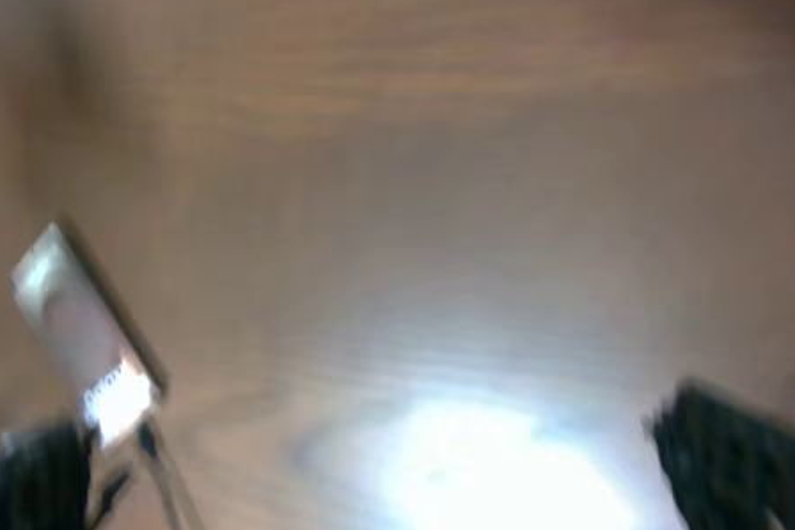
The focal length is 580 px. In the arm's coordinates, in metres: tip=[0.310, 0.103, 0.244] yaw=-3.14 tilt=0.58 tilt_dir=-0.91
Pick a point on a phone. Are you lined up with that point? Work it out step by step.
Phone: pixel (86, 330)
Where the gripper would land: (523, 309)
Offset right in the image ≈ -0.331 m
Offset up in the image ≈ -0.031 m
Image right, in the arm's axes = (cos(yaw), sin(yaw)) = (cos(-3.14), sin(-3.14)) = (-1.000, -0.002)
Image up, in the arm's axes = (-sin(yaw), cos(yaw)) = (0.002, -1.000)
Move = offset right * image right + offset up * image up = -0.331 * (-1.000, -0.002) + (-0.031) * (0.002, -1.000) = (0.331, 0.032) m
Target = tip + move = (0.310, 0.103) + (0.331, 0.032) = (0.641, 0.135) m
Distance to move = sqrt(0.331^2 + 0.032^2) = 0.333 m
Lined up (within 0.02 m)? 0.333 >= 0.02, so no
